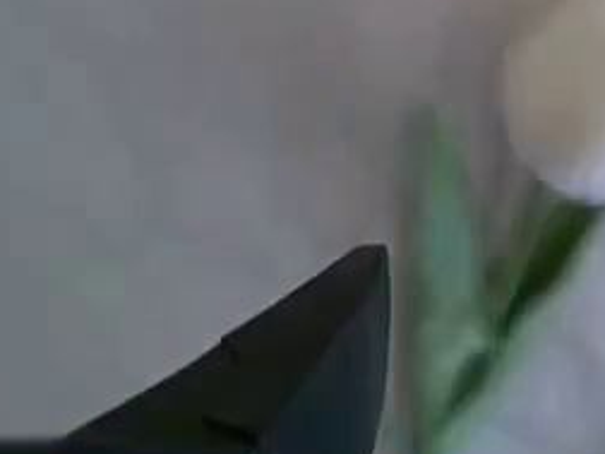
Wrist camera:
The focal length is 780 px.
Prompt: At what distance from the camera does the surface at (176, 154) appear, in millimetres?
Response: 176 millimetres.

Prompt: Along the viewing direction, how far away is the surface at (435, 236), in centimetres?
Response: 17.6 centimetres.

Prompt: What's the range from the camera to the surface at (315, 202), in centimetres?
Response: 17.7 centimetres.

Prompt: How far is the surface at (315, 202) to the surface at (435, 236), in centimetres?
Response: 2.8 centimetres.

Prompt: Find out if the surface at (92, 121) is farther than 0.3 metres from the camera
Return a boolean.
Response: False

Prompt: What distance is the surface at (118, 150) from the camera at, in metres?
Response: 0.176 metres.

